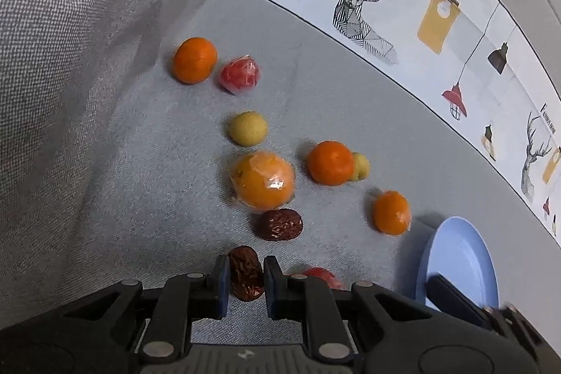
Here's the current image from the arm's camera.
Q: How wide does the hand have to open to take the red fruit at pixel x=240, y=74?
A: Approx. 1.3 inches
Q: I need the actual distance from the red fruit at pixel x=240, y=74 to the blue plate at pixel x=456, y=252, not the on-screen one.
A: Approx. 12.2 inches
